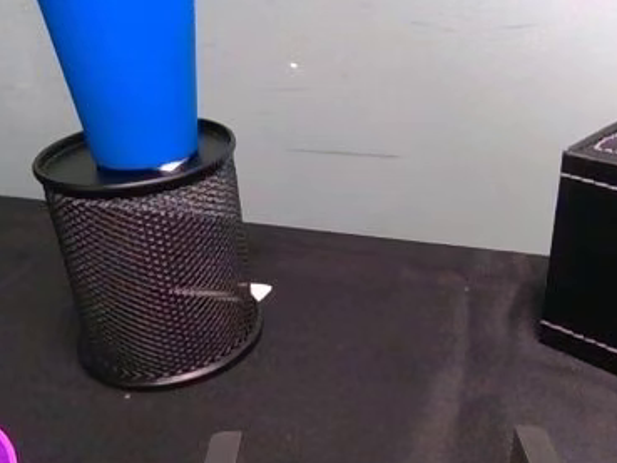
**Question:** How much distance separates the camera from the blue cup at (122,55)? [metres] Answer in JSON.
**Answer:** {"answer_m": 0.24}

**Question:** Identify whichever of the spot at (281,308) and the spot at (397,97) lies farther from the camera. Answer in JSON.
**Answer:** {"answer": "spot at (397,97)"}

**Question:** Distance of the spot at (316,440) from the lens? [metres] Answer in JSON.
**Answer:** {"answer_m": 0.26}

